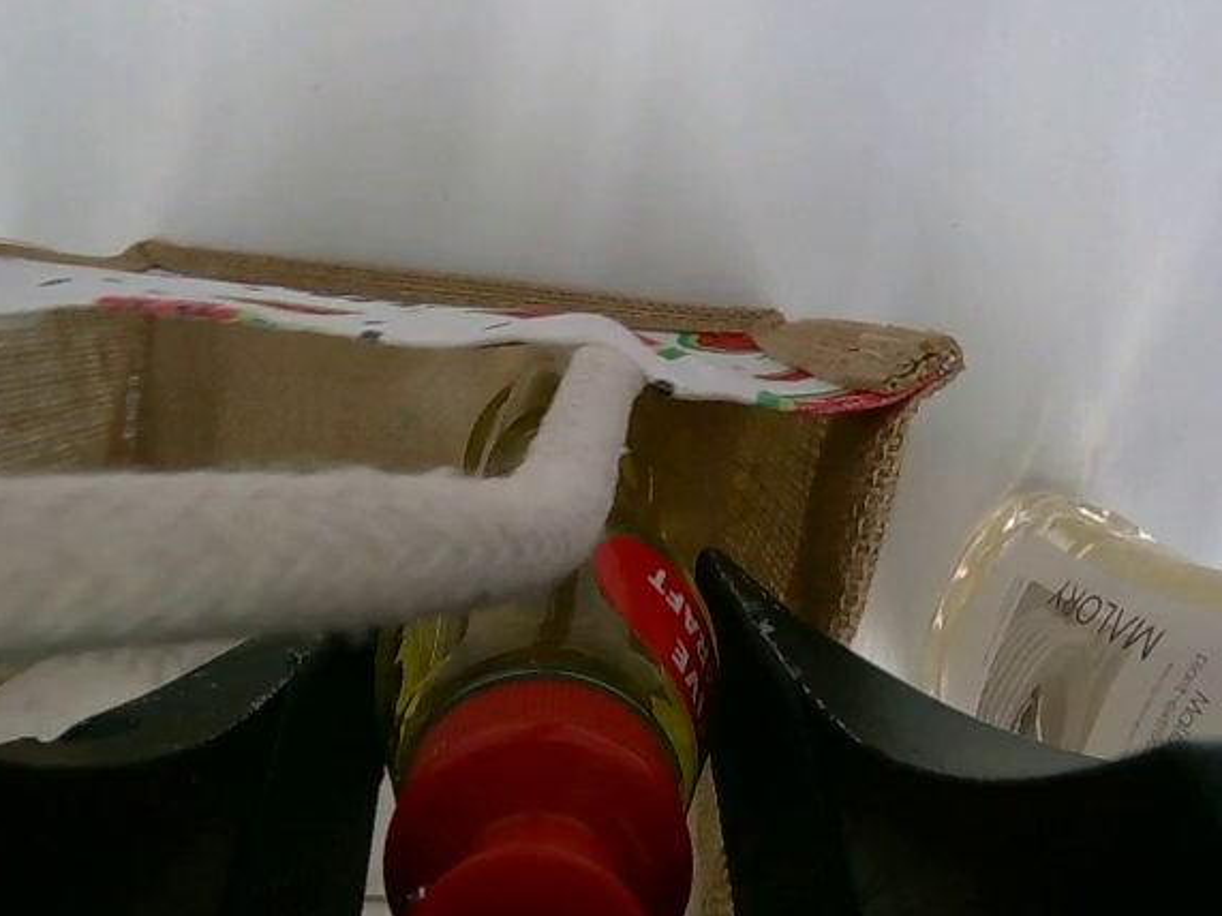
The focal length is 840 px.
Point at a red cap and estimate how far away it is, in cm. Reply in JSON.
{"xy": [536, 842], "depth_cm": 7.0}
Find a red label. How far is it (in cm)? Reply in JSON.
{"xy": [649, 591], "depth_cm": 10.6}
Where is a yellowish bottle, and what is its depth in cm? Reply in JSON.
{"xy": [1081, 638], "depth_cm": 20.5}
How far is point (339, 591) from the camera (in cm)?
6.7
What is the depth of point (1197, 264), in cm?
27.1
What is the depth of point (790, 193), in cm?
27.5
